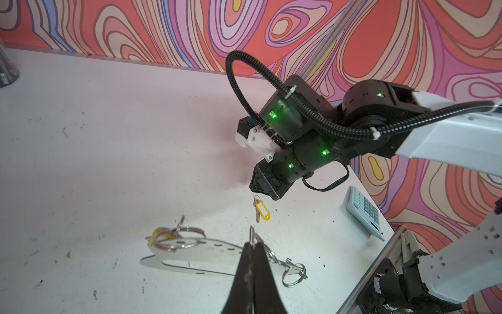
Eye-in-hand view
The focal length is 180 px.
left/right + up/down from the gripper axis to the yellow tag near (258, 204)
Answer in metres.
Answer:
Right by 0.020 m and down by 0.205 m.
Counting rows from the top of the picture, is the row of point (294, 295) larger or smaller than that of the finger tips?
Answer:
Larger.
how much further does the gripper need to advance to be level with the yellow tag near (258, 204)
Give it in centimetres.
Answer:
Roughly 26.9 cm.
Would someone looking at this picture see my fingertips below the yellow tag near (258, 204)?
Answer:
Yes.
